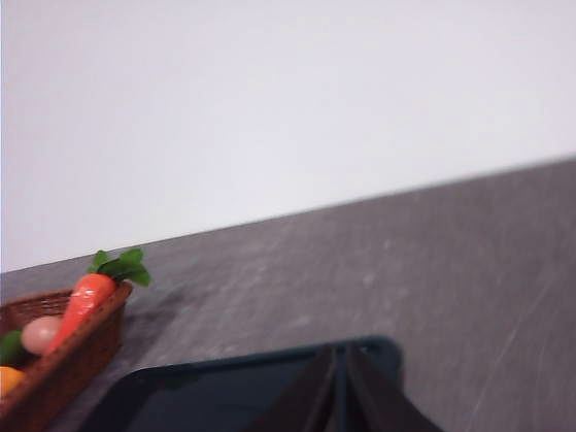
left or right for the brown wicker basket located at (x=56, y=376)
left
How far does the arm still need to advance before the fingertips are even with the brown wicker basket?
about 229 millimetres
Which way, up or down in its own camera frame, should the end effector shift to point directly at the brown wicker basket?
down
